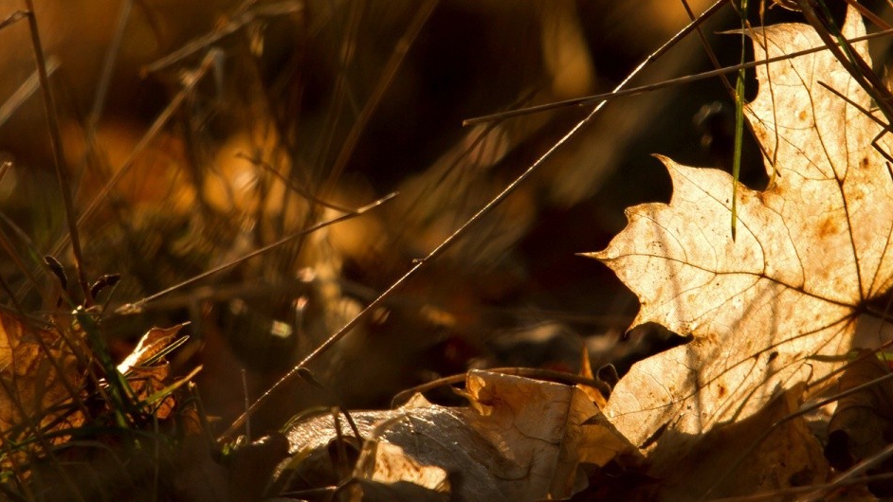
(1) Where along the depth axis is the thin brown stick at (808, 51), counting from the camera? Roughly is fine.
Solution: about 17 in
(2) Find the distance between the dry maple leaf at (774, 248) and the thin brown stick at (808, 51). Roughly is fine.
Solution: about 2 in
(3) distance from pixel (891, 215) to pixel (685, 255)? Roughly is fine.
Solution: about 2 in
